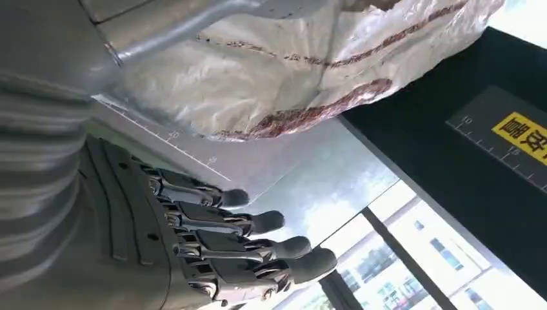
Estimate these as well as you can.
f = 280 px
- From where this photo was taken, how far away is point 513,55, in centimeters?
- 23.2cm
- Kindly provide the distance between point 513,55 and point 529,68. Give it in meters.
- 0.017m
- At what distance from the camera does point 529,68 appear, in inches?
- 8.8in
